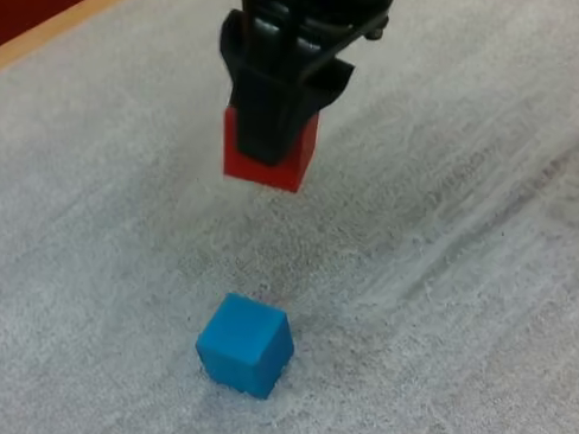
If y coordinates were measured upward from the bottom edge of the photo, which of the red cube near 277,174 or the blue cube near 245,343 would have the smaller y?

the blue cube

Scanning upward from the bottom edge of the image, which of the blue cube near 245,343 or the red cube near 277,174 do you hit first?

the blue cube

